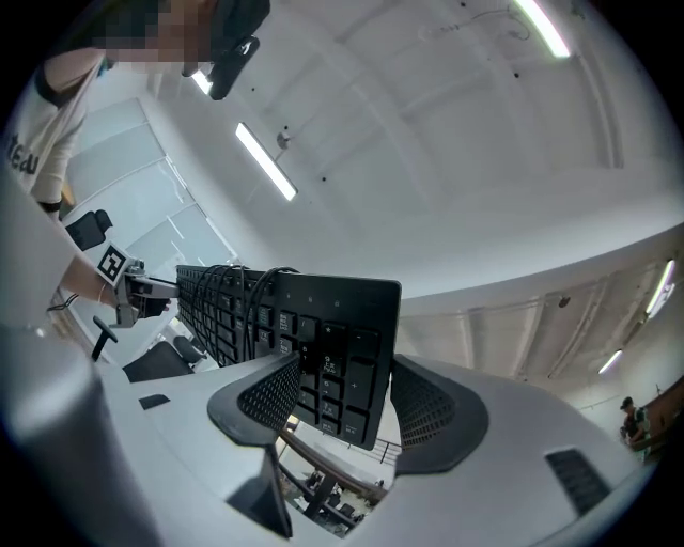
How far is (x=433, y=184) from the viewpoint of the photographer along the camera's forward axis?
181.4cm

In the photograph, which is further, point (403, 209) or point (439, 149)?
point (403, 209)

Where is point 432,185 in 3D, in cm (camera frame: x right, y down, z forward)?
(118.0, -121.7, 182.9)

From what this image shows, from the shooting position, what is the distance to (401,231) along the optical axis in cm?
235.0

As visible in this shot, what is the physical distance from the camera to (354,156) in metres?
1.997

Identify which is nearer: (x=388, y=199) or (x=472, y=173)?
(x=472, y=173)

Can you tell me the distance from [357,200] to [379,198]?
0.361 metres

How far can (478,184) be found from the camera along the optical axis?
1517 millimetres

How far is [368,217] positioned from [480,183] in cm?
168.3

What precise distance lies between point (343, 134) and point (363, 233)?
1582 mm

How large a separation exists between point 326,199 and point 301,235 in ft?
2.976

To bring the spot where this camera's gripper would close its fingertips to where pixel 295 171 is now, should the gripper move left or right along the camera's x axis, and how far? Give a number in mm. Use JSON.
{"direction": "left", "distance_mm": 821}

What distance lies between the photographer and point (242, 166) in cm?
238.6

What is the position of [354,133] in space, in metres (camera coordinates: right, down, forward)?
(0.144, -1.977, 1.788)

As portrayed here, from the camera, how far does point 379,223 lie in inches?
98.69

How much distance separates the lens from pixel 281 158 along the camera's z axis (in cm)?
233.0

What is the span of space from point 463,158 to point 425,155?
47.0cm

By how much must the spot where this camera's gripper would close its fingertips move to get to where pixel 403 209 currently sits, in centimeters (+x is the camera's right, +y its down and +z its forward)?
(88.9, -103.9, 210.4)

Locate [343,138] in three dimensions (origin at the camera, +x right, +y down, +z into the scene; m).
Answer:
(-0.003, -1.959, 1.876)

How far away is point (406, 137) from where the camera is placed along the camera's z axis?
5.227 ft

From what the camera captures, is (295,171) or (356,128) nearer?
(356,128)

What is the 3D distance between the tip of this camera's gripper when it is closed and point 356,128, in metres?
2.640

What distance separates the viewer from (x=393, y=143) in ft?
5.614

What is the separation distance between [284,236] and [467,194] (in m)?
3.191
